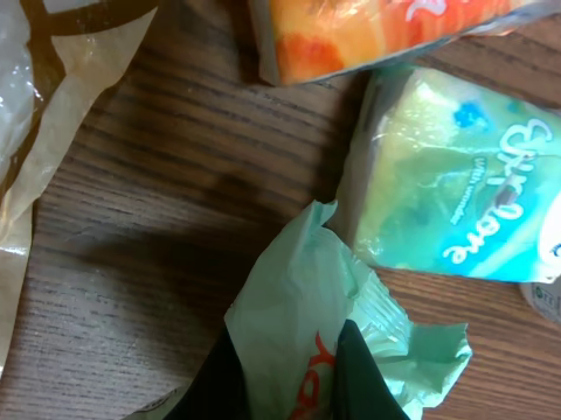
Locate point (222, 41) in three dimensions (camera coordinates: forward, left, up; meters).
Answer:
(0.099, 0.015, 0.044)

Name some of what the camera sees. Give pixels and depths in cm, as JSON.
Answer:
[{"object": "wooden table", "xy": [159, 200], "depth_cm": 11.1}, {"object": "teal-and-yellow soft pack", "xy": [475, 175], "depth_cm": 9.6}, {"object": "orange packet", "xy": [381, 28], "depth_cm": 7.7}, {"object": "crumpled pale green packet", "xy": [292, 286], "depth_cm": 7.9}]

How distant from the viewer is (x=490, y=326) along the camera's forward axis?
160mm

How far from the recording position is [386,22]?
7.7 centimetres

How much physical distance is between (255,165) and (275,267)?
40mm

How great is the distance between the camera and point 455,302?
151mm

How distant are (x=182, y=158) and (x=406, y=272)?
0.089m

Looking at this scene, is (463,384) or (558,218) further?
(463,384)

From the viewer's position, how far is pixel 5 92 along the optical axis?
7.5 cm

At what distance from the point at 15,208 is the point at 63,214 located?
15mm

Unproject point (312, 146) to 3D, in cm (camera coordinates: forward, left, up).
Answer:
(11.5, -1.0, 1.9)

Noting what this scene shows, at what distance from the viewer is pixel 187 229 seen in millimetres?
116

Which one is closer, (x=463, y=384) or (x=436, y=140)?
(x=436, y=140)

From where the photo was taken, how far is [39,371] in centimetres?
12.4

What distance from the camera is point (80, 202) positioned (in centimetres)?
10.7

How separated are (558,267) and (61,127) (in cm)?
14.1

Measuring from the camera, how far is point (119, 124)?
0.332 feet

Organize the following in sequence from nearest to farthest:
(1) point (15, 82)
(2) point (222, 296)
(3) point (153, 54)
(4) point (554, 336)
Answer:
(1) point (15, 82) → (3) point (153, 54) → (2) point (222, 296) → (4) point (554, 336)
